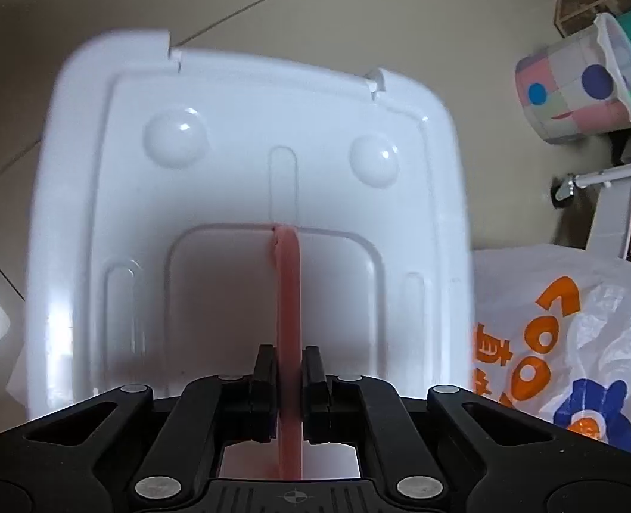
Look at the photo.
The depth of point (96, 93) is 0.153 metres.
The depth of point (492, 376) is 0.340 metres.
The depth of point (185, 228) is 0.155 metres.
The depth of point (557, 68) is 0.549 metres.
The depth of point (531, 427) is 0.072 metres.
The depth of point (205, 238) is 0.158 metres.
